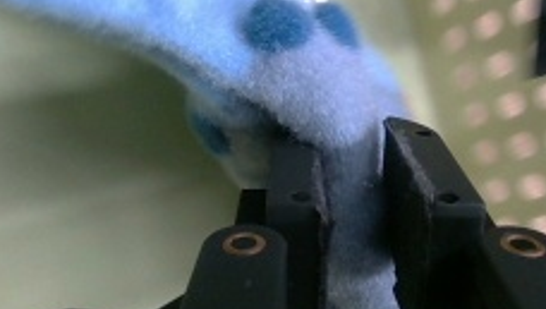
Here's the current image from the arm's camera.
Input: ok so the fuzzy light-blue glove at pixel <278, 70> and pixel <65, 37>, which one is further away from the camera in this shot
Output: pixel <65, 37>
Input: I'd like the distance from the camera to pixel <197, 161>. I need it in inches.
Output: 6.5 in
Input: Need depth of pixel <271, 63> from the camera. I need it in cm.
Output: 8.1 cm
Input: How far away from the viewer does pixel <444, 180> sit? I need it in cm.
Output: 6.7 cm
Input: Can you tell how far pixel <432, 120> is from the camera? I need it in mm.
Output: 209 mm
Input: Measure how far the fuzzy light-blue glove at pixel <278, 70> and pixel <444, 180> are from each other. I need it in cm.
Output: 3.0 cm
